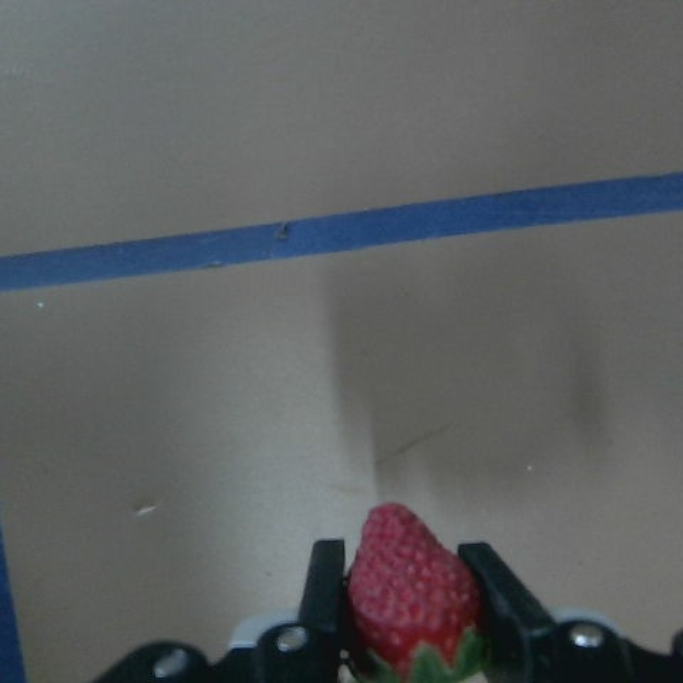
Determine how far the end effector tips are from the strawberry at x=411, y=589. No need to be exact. Approx. 3 cm.
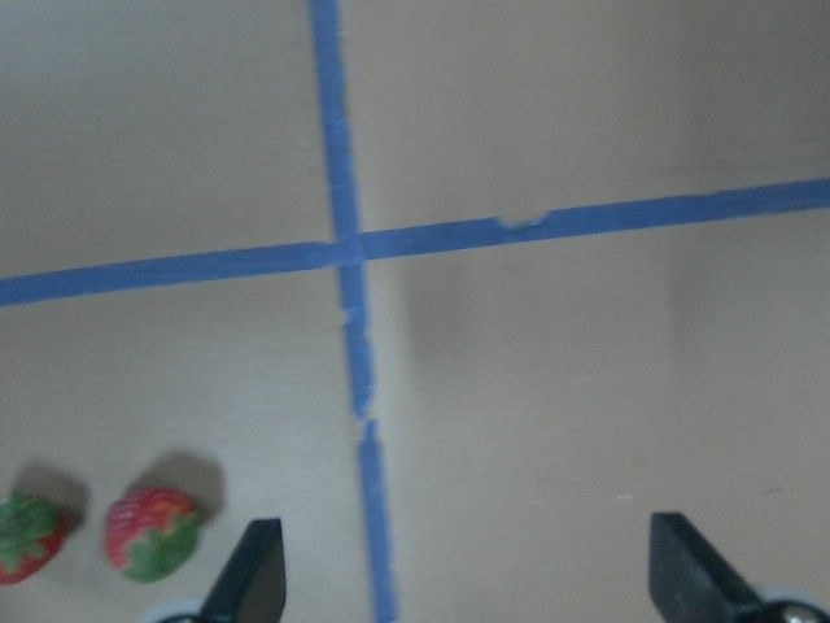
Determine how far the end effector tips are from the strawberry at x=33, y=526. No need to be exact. Approx. 16 cm.
